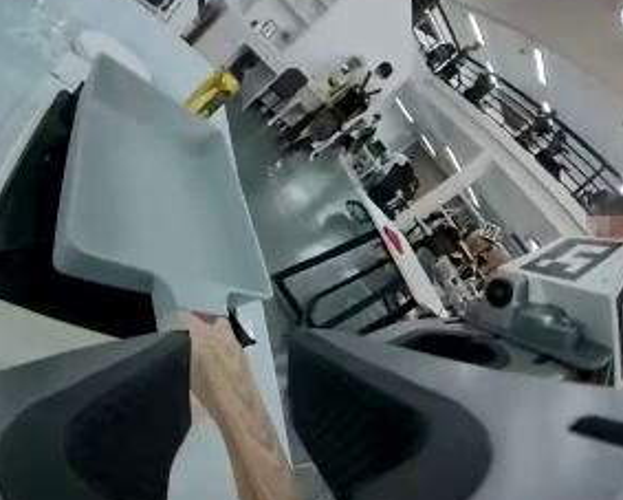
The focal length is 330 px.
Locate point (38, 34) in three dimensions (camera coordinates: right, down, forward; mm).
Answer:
(-410, -317, 325)

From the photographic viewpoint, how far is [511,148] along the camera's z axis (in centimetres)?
490.1

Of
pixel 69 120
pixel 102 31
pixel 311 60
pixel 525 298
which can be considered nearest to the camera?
pixel 525 298

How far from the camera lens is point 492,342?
17.7cm

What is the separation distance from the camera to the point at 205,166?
315 mm

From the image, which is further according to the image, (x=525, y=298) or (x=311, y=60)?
(x=311, y=60)

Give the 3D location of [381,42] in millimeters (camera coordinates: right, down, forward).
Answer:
(1057, -2703, 3947)

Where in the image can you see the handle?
[254,474]

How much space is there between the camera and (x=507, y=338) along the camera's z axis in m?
0.186

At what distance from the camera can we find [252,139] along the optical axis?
3.353m

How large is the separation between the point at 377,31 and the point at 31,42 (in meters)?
4.494

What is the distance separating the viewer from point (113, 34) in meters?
0.513

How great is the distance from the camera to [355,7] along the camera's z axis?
3406 mm

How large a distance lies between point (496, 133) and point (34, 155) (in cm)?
614.8

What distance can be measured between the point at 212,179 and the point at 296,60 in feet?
13.142

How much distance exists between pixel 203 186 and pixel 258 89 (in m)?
3.713

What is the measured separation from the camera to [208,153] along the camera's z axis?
322 mm

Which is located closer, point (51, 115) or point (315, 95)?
point (51, 115)
